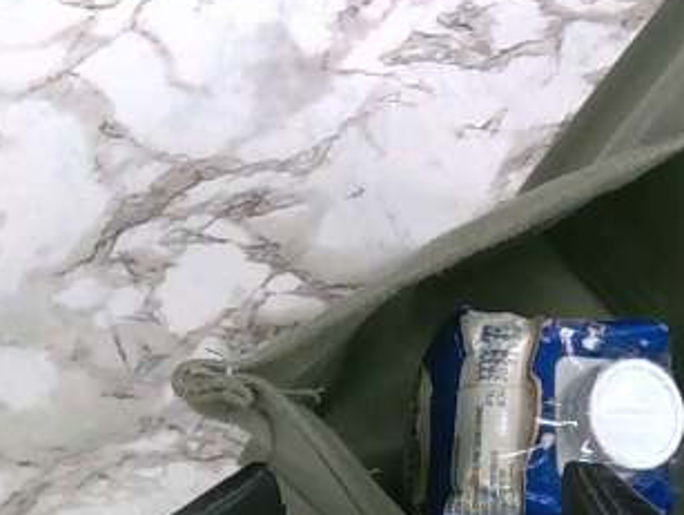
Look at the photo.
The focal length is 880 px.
Identify whichever of pixel (132, 322) and pixel (540, 389) lies farther from the camera.
Answer: pixel (132, 322)
Say the depth of pixel (620, 371). (Unit: centimetres) Leave out the unit.
Answer: 21.5
Compute the norm of the vector from pixel (132, 322) to pixel (595, 489). (Unit: centimetres) Leave out the unit.
Answer: 36.4
Work out how far pixel (194, 14) is from pixel (402, 143). (Unit: centimetres) Leave out the unit.
Answer: 13.0
Give the depth of pixel (402, 143) relative to the camera. (Unit: centimetres) Leave out the unit.
Answer: 48.9
Let me know the depth of pixel (194, 14). (Unit: centimetres) Leave out the unit.
Answer: 50.3
depth from camera for pixel (32, 502)
(Unit: centimetres) Leave out the unit.
Answer: 42.8
Is pixel (595, 489) less than 20 centimetres out from the lens?
Answer: Yes
